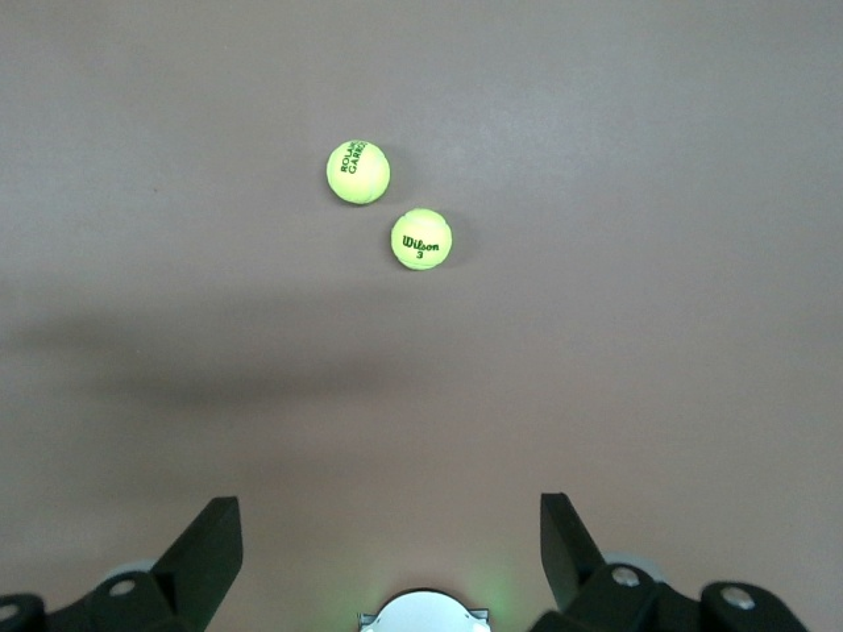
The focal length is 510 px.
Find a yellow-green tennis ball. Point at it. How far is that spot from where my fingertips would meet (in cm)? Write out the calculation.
Where the fingertips would meet: pixel (391, 503), depth: about 16.4 cm
Yellow-green tennis ball: pixel (358, 167), depth: about 52.8 cm
Forward = object depth - fingertip depth = 52.8 - 16.4 = 36.4 cm
Right of the fingertips: about -5.7 cm
Down from the fingertips: about -21.6 cm
Straight-line distance = sqrt(forward^2 + right^2 + down^2) = sqrt(36.4^2 + (-5.7)^2 + (-21.6)^2) = 42.7 cm
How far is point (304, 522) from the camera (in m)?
0.691
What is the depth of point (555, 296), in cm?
62.5
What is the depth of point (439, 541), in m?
0.698
